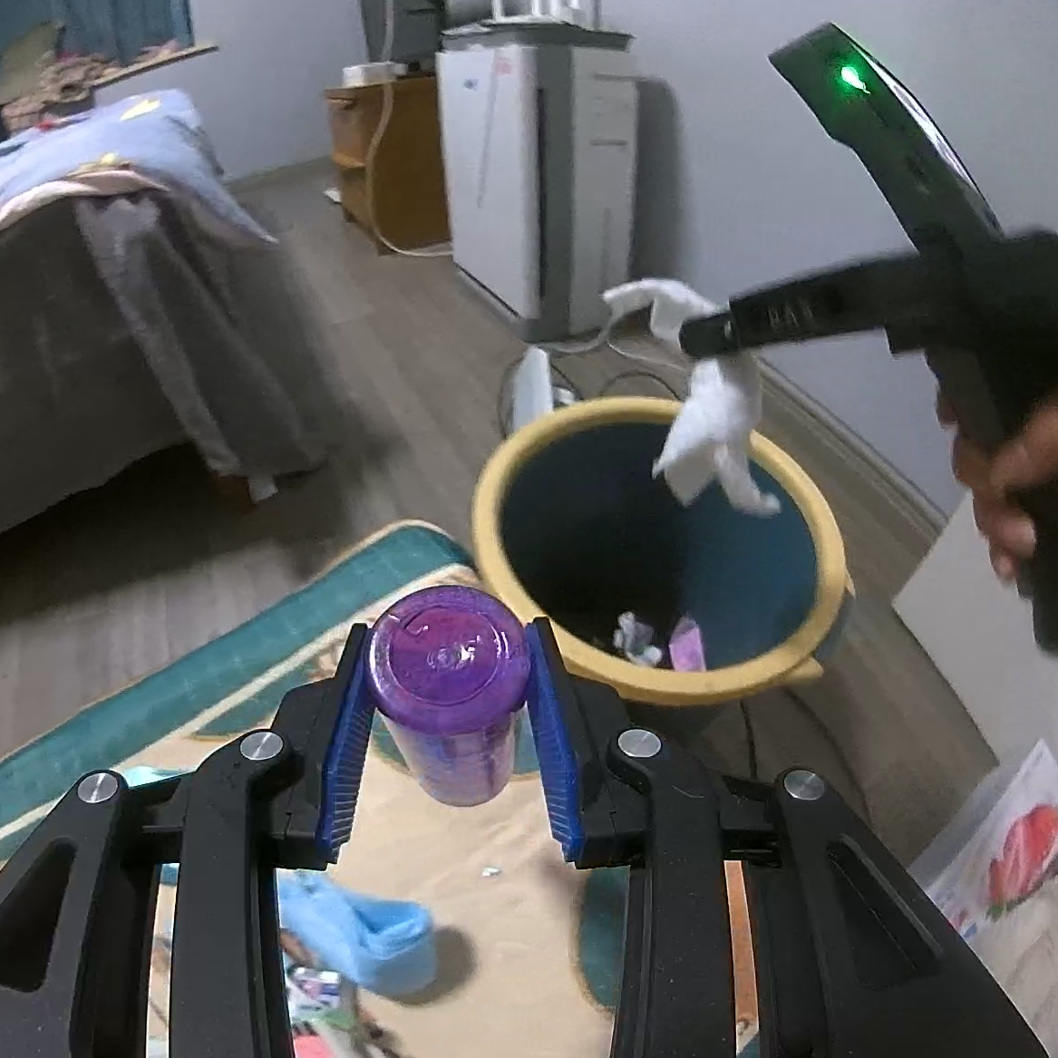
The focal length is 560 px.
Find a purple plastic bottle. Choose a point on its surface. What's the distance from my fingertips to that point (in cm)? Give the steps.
Where the fingertips would meet: at (453, 647), depth: about 13.1 cm
Purple plastic bottle: at (445, 655), depth: about 10.2 cm
Ahead = object depth - fingertip depth = 10.2 - 13.1 = -2.9 cm
Right of the fingertips: about -0.1 cm
Down from the fingertips: about -0.6 cm
Straight-line distance = sqrt(ahead^2 + right^2 + down^2) = sqrt((-2.9)^2 + (-0.1)^2 + (-0.6)^2) = 3.0 cm
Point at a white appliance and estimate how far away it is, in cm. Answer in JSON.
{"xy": [536, 101], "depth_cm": 71.2}
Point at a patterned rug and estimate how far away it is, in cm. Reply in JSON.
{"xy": [531, 933], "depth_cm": 20.5}
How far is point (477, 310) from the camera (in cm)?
114.7
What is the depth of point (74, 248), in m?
0.460
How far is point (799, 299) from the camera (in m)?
0.132
